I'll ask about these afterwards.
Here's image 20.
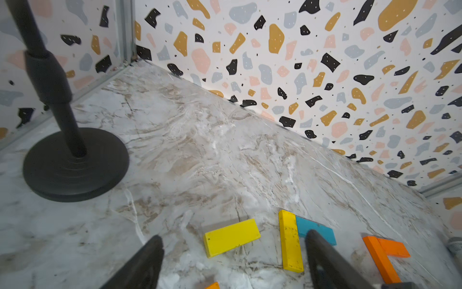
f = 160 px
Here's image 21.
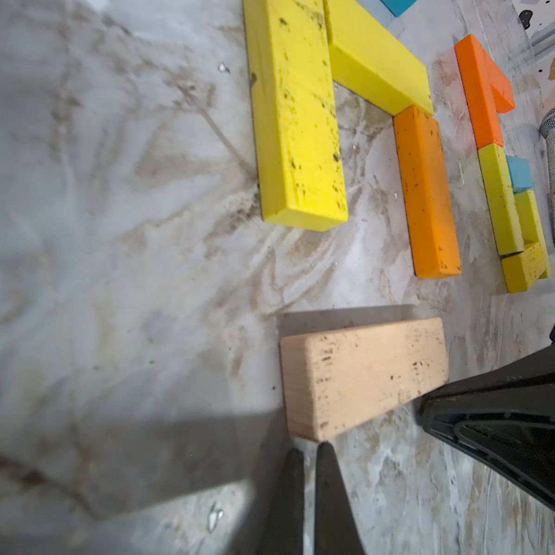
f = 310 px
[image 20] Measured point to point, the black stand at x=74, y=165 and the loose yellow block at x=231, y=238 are 24 centimetres apart.
